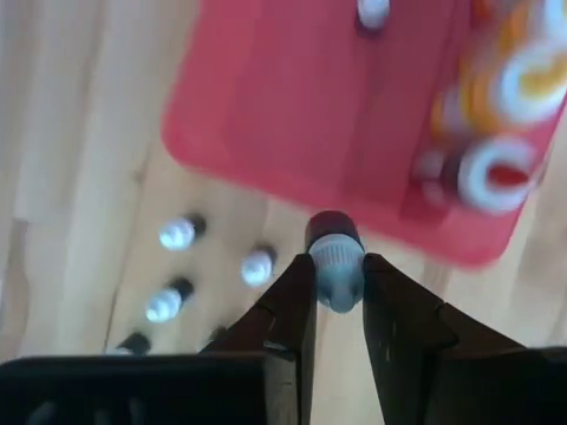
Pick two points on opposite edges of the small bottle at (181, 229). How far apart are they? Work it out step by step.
Physical span ≈ 1.8 cm
Opposite edges: (172, 219), (192, 241)
Span in pixels = sqrt((192 - 172)^2 + (241 - 219)^2) = 30 px
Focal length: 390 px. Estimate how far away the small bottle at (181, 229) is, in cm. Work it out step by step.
Depth = focal length * physical span / span in pixels = 390 * 1.8 / 30 = 23.4 cm
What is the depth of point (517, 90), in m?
0.155
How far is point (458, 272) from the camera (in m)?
0.262
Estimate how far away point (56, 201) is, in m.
0.269
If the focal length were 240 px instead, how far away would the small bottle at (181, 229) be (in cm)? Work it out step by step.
Depth = focal length * physical span / span in pixels = 240 * 1.8 / 30 = 14.4 cm
